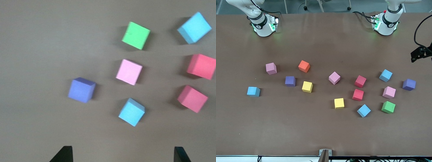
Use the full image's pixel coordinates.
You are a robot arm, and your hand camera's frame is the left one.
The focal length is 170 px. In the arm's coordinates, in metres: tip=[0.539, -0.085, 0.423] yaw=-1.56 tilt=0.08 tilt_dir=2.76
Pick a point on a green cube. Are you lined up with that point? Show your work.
Green cube: at (136, 35)
Where the gripper would land: (134, 89)
Gap right in the picture ≈ 0.009 m
Gap up in the picture ≈ 0.167 m
Picture right, in the arm's axes = (cos(yaw), sin(yaw)) = (cos(-1.56), sin(-1.56)) = (0.011, -1.000)
Picture up, in the arm's axes = (-sin(yaw), cos(yaw)) = (1.000, 0.011)
Move = gap right × picture right + gap up × picture up = 0.009 × (0.011, -1.000) + 0.167 × (1.000, 0.011) = (0.167, -0.007) m
Target = tip + move = (0.539, -0.085) + (0.167, -0.007) = (0.706, -0.092) m
Length of the move = √(0.167² + (-0.007)²) = 0.167 m
Lined up (within 0.02 m)? 0.167 ≥ 0.02, so no
